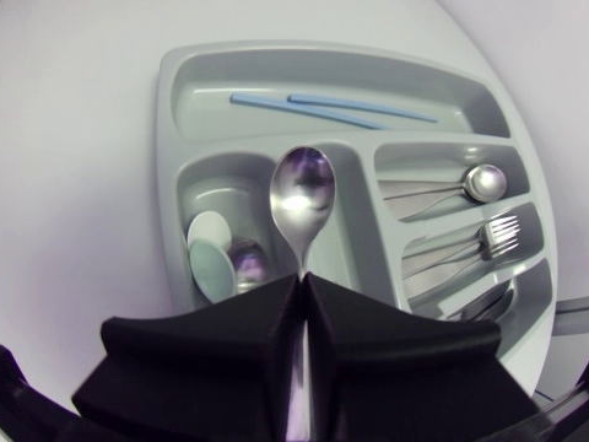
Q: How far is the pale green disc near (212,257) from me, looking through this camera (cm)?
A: 15.2
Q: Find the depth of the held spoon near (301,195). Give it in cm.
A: 11.3
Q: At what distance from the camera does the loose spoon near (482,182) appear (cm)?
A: 24.8
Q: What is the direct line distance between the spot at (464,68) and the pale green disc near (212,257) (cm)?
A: 47.1
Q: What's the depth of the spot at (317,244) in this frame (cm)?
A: 17.9
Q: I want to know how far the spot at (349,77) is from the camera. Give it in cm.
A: 21.6
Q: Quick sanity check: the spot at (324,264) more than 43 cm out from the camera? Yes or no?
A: No.
